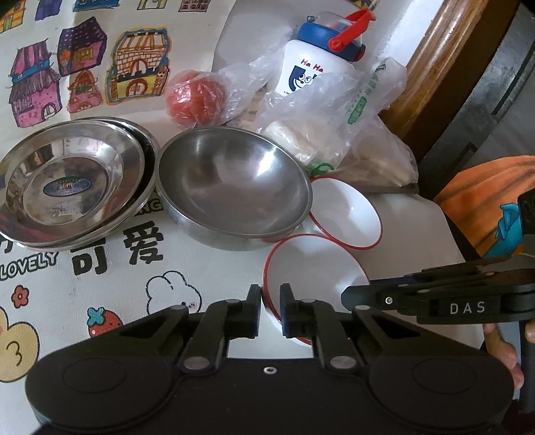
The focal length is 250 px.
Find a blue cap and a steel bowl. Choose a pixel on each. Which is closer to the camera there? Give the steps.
Blue cap: at (329, 41), depth ~ 23.8 cm
Steel bowl: at (231, 187), depth ~ 19.4 cm
Depths: 19.4 < 23.8
Closer: steel bowl
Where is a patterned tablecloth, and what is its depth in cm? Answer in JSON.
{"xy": [100, 268], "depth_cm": 15.2}
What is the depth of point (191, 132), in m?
0.197
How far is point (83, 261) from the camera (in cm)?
14.9
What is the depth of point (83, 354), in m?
0.049
